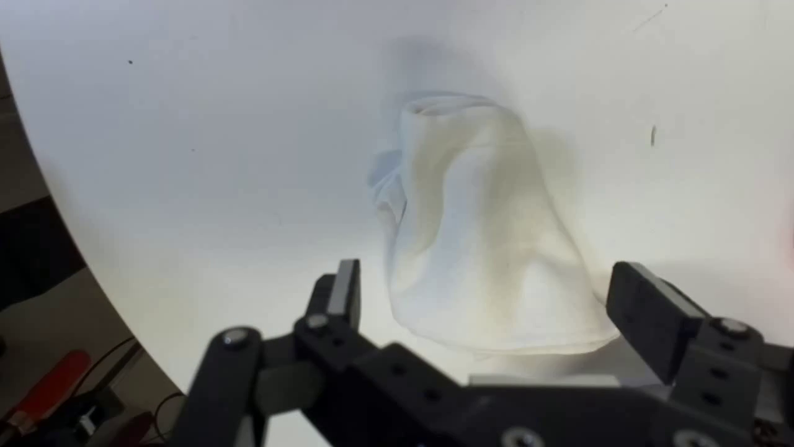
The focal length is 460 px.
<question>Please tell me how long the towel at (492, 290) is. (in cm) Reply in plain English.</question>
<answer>From one end to the other, the towel at (492, 290) is roughly 17.1 cm.</answer>
